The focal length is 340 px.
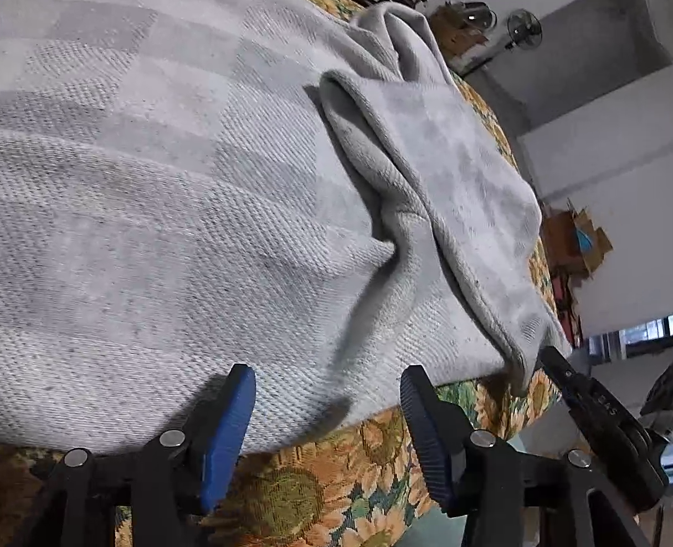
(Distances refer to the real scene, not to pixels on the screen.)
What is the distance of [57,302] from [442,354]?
208 millimetres

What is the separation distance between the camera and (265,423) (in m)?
0.129

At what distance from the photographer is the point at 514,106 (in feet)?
10.097

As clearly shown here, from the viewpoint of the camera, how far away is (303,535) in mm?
135

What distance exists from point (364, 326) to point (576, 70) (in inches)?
156.80

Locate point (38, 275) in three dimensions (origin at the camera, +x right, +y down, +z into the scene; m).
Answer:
(-0.104, 0.000, 0.086)

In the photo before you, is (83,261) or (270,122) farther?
(270,122)

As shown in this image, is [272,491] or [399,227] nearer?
[272,491]

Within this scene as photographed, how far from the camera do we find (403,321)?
185 mm

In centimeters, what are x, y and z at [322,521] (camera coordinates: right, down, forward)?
(-0.6, 12.8, 14.4)

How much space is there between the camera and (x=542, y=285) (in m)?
0.464

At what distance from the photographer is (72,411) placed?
84 millimetres

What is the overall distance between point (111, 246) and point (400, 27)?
380 mm

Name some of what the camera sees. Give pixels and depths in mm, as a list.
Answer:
- sunflower tablecloth (298,504): 139 mm
- grey knitted garment (121,193): 114 mm
- fan (524,30): 2079 mm

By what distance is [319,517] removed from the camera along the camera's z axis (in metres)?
0.144

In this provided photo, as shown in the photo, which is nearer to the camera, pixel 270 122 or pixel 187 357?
pixel 187 357

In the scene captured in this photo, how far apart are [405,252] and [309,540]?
0.170 m

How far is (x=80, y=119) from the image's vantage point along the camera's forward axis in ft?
0.352
